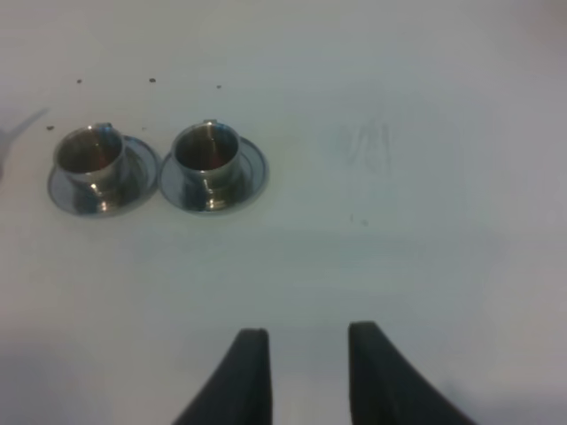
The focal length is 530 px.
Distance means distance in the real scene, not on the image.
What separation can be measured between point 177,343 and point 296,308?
0.083 metres

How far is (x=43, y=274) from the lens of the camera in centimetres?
40.0

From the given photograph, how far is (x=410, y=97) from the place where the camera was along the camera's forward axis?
49.7 cm

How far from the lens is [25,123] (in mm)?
509

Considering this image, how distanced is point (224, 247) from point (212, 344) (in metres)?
0.079

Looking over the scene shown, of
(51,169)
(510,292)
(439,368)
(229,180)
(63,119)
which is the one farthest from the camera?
(63,119)

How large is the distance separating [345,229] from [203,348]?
13.7cm

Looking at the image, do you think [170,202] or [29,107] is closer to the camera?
[170,202]

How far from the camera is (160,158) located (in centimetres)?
46.7

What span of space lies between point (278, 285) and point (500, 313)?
0.149 metres

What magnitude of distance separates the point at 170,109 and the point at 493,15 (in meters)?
0.353

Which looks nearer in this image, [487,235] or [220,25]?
[487,235]

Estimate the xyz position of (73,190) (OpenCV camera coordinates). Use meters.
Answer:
(-0.167, -0.020, 0.434)

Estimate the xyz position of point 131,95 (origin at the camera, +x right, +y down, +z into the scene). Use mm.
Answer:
(-147, -119, 527)

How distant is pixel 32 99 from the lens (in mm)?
532

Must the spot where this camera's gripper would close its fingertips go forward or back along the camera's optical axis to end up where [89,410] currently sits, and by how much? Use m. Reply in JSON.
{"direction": "back", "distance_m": 0.018}

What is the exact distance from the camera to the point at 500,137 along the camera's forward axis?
45.7 centimetres

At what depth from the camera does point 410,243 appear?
39.4 centimetres

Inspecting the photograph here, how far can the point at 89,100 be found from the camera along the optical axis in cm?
52.5

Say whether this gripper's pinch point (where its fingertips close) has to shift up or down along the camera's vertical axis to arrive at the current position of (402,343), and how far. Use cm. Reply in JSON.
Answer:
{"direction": "down", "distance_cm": 5.2}

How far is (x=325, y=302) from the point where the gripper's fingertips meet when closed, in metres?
0.251

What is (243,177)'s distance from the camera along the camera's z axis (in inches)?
17.10

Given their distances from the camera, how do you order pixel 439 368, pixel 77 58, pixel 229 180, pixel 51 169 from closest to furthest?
pixel 439 368 < pixel 229 180 < pixel 51 169 < pixel 77 58

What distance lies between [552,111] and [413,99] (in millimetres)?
119

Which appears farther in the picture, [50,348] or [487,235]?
[487,235]

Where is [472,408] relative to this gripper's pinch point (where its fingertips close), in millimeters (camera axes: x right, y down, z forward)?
(108, 83, 197)

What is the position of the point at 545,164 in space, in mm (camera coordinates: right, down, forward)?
(212, -42, 434)
